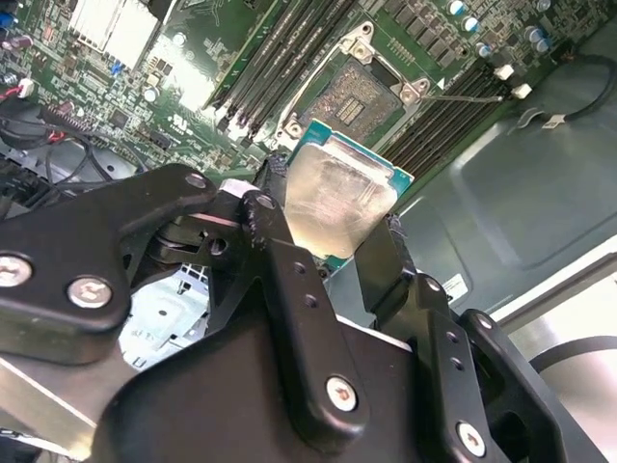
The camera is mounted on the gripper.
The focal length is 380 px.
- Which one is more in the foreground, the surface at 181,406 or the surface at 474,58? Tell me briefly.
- Going with the surface at 181,406.
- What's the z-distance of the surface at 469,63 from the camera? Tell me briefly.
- About 260 mm.
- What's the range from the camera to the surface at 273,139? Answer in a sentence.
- The depth is 294 mm.
